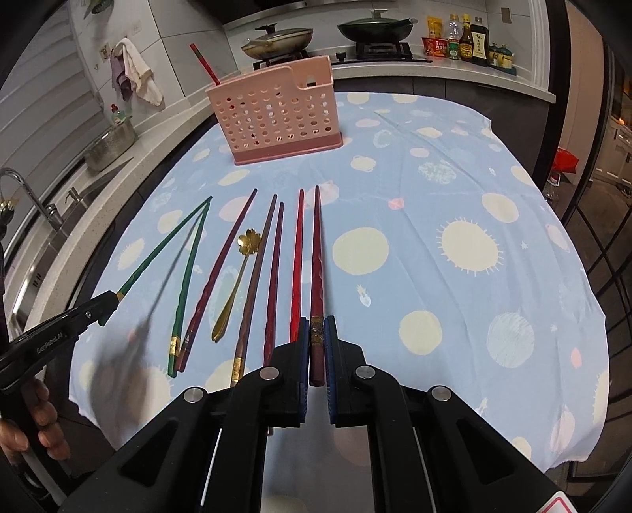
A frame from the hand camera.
| depth order the surface at (414, 115) vs the surface at (159, 433) - farther | the surface at (414, 115) |
| camera-to-surface at (484, 403) distance | 0.12m |
| lens-to-surface at (277, 100) distance | 0.28m |
